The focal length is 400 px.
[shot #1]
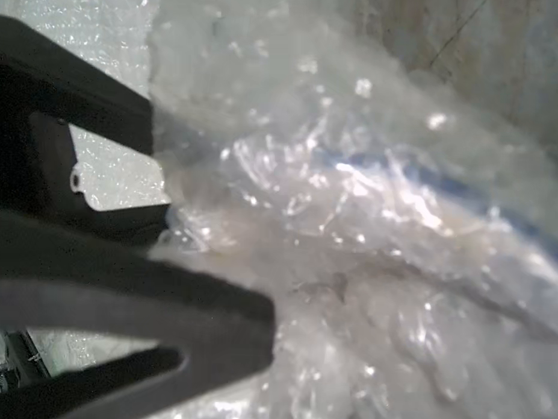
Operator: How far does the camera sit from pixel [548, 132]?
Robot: 8.8 centimeters
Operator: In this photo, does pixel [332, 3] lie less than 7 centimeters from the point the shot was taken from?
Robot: No
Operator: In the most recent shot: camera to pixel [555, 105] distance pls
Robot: 8.6 centimeters
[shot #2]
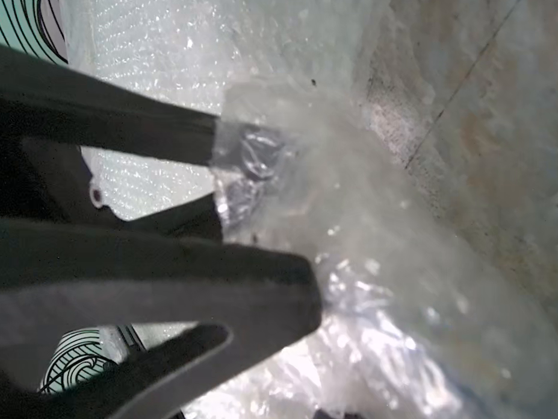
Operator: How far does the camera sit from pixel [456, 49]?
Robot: 9.7 centimeters
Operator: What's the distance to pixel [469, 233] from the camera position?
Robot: 10.4 centimeters
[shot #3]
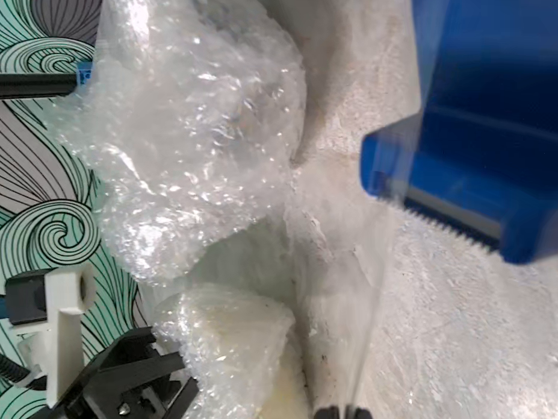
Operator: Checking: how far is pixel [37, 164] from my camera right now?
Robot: 81.7 centimeters
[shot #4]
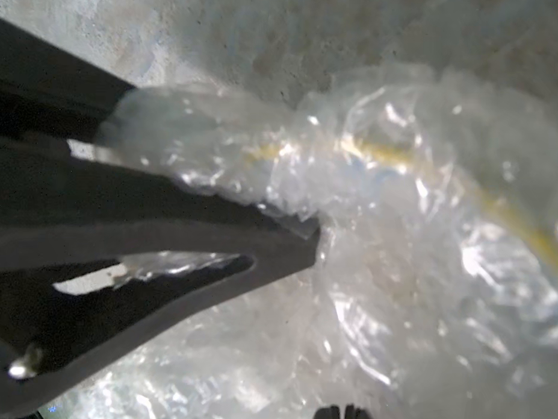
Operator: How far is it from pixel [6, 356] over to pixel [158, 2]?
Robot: 14.8 centimeters
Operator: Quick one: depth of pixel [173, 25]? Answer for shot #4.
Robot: 17.9 centimeters
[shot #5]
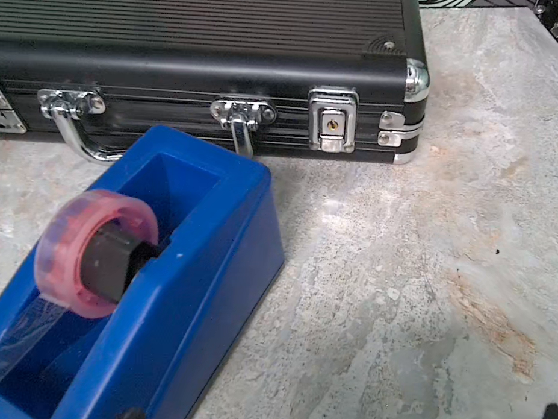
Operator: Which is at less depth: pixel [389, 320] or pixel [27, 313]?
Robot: Pixel [27, 313]
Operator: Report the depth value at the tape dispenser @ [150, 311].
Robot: 13.6 centimeters
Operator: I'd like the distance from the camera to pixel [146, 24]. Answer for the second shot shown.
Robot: 26.1 centimeters
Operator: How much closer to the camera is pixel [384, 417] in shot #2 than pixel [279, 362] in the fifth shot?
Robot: 10.4 centimeters
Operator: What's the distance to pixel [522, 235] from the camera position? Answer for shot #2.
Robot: 9.3 centimeters
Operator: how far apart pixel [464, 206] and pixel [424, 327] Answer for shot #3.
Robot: 12.2 centimeters
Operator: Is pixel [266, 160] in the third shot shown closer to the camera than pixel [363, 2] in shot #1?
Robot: No
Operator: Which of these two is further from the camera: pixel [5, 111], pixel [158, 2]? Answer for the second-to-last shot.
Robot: Pixel [158, 2]
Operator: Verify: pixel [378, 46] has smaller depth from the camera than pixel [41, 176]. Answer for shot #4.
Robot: No
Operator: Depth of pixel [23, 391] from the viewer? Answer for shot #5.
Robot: 13.4 centimeters
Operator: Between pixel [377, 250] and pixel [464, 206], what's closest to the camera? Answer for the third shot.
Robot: Pixel [464, 206]
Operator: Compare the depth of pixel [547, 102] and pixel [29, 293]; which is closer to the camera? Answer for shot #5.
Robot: Pixel [29, 293]
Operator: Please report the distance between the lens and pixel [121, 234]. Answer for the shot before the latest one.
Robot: 7.2 centimeters
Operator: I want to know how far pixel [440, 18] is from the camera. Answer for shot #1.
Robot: 10.4 centimeters
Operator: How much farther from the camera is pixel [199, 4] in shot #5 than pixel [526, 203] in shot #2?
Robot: 17.4 centimeters
